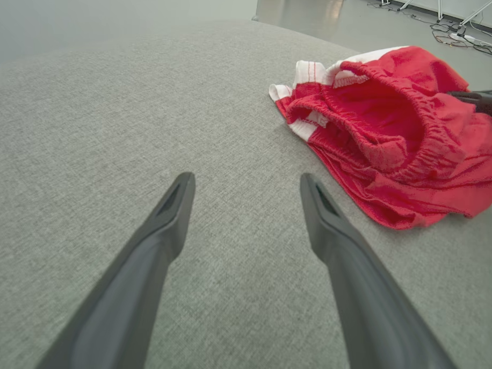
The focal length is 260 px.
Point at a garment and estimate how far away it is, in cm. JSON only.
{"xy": [395, 138], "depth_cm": 16.1}
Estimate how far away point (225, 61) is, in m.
0.294
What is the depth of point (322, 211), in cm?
8.4
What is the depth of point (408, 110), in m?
0.176
